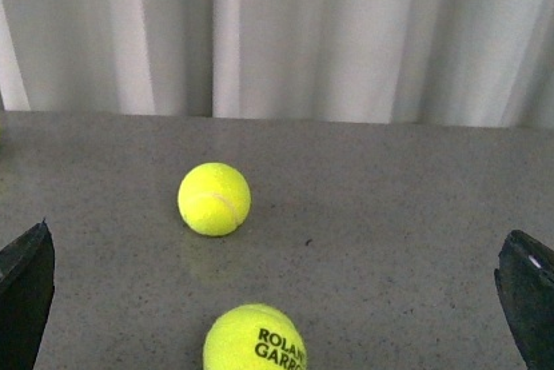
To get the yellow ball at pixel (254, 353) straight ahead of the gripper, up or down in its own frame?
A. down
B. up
A
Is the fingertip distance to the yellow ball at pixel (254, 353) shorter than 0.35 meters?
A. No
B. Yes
B
